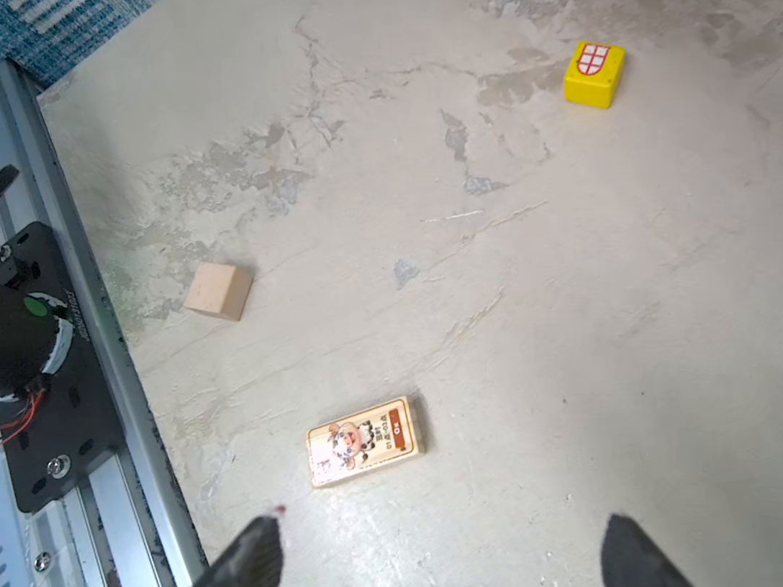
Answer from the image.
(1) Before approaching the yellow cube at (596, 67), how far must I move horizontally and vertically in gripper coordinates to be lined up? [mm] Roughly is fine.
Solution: right: 96 / up: 59
